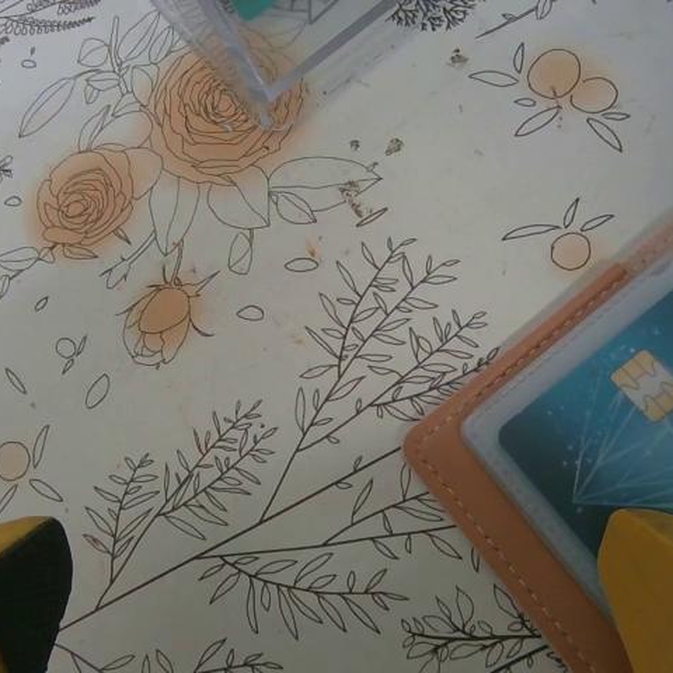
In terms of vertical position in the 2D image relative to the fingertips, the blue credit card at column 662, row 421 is further up.
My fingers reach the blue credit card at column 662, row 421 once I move 6cm to the right, 2cm up and 1cm forward.
